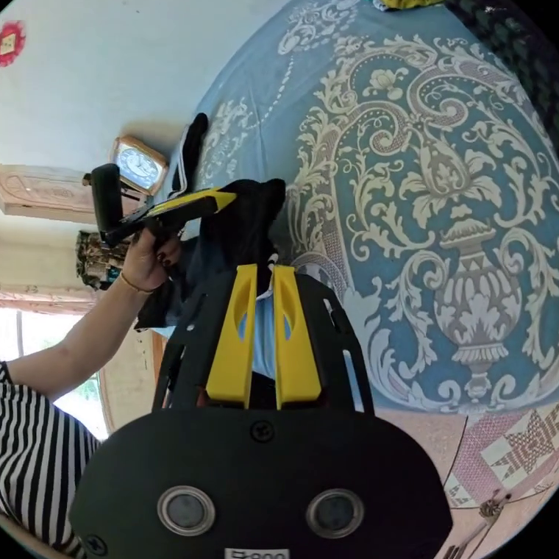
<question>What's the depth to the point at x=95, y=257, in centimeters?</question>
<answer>184.0</answer>
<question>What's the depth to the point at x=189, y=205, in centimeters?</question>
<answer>21.4</answer>
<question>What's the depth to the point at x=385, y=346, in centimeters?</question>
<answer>16.7</answer>
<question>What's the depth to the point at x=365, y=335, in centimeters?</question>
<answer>18.1</answer>
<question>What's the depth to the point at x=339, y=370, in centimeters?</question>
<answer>6.8</answer>
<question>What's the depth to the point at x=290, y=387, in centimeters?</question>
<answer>6.3</answer>
